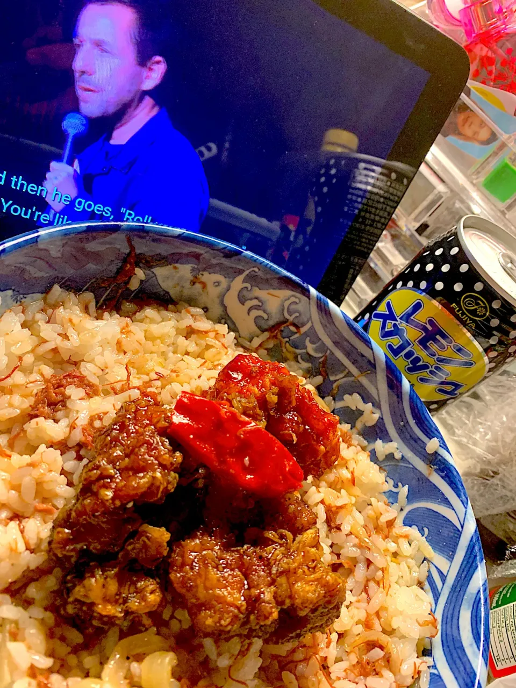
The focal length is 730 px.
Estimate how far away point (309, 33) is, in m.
0.293
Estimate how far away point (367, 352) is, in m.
0.291
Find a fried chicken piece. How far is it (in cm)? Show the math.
Pixel: (252, 582)
Edge pixels: (171, 579), (344, 582)
Apparent size = sqrt((344 - 171)^2 + (582 - 579)^2) = 173 px
Real size ≈ 5.3 cm
Distance = focal length * real size / apparent size = 730 * 5.3 / 173 = 22.4 cm
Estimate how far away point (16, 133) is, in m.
0.279
